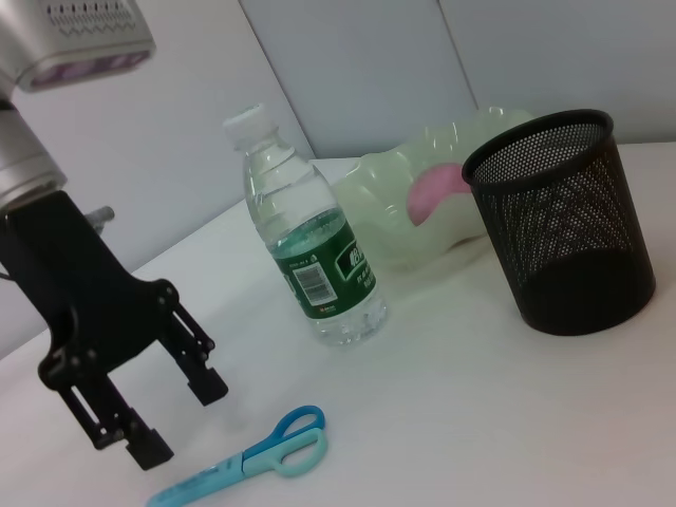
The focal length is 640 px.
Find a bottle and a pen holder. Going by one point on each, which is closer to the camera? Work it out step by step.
Bottle: pixel (303, 229), depth ≈ 42.6 cm
Pen holder: pixel (547, 182), depth ≈ 32.5 cm
Depths: 32.5 < 42.6
Closer: pen holder
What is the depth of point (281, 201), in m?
0.42
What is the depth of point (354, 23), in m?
0.76
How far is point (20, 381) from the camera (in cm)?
70.3
